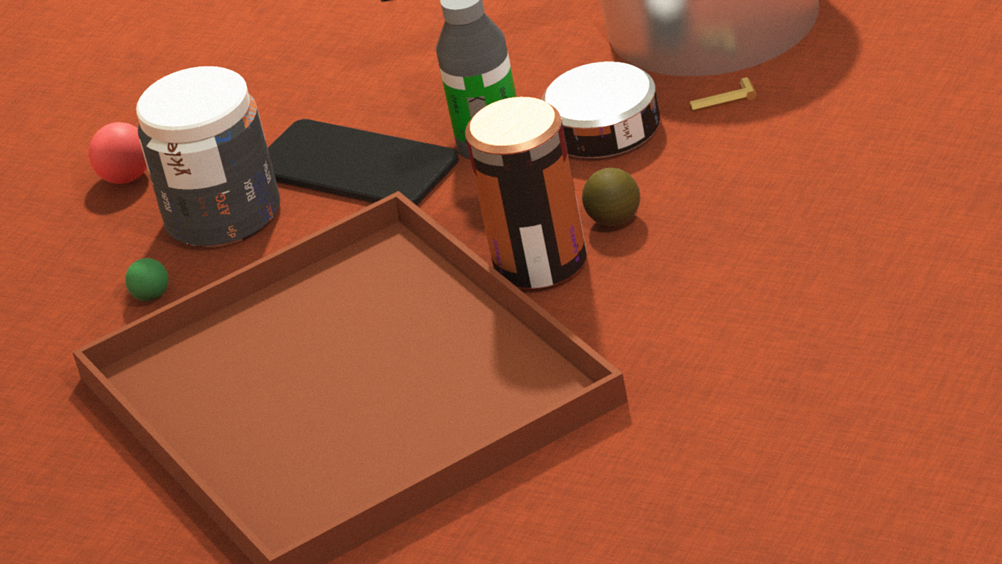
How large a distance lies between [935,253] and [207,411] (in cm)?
50.4

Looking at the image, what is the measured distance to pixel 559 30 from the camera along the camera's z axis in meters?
2.379

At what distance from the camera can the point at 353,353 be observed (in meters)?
2.078

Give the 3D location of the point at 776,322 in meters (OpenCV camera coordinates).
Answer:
(0.184, 0.027, 2.032)

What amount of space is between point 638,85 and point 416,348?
0.293 m

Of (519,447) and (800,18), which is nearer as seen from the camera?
(519,447)

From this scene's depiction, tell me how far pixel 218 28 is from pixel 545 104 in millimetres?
486

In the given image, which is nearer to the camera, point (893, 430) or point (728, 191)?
point (893, 430)

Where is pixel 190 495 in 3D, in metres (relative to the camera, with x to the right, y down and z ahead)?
(-0.203, 0.140, 1.988)

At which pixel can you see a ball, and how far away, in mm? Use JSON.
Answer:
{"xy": [117, 153], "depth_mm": 2276}

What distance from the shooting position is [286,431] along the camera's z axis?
202.2 centimetres

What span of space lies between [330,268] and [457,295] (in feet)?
0.353

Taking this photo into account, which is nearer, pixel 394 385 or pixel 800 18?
pixel 394 385

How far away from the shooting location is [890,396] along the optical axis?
1949 mm

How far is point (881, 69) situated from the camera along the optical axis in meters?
2.257

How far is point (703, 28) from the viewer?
7.429 ft

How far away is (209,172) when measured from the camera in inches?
85.53

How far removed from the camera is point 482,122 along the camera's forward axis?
6.773 ft
